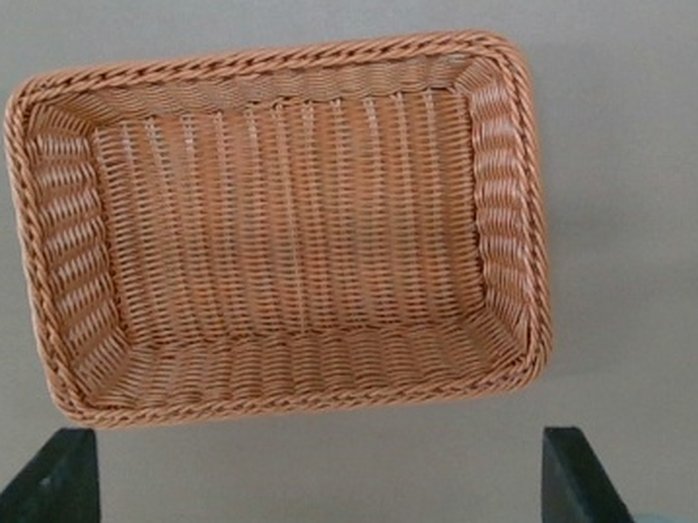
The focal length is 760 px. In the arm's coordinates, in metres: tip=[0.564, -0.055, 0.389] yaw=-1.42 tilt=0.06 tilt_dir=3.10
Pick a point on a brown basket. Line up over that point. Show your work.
Brown basket: pixel (292, 228)
Where the gripper would land: (361, 170)
Gap right in the picture ≈ -0.052 m
Gap up in the picture ≈ -0.042 m
Picture right, in the arm's axes = (cos(yaw), sin(yaw)) = (cos(-1.42), sin(-1.42)) = (0.150, -0.989)
Picture up, in the arm's axes = (-sin(yaw), cos(yaw)) = (0.989, 0.150)
Move = gap right × picture right + gap up × picture up = -0.052 × (0.150, -0.989) + (-0.042) × (0.989, 0.150) = (-0.049, 0.045) m
Target = tip + move = (0.564, -0.055) + (-0.049, 0.045) = (0.515, -0.010) m
Distance to move = √((-0.049)² + 0.045²) = 0.067 m
Lined up already (within 0.02 m)? 0.067 ≥ 0.02, so no
